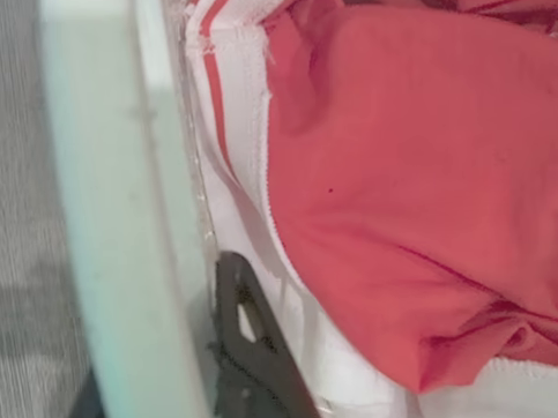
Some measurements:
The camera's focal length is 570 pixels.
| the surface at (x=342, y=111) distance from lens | 15.7 centimeters |
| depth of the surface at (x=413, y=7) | 16.5 centimeters |
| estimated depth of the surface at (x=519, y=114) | 16.5 centimeters |
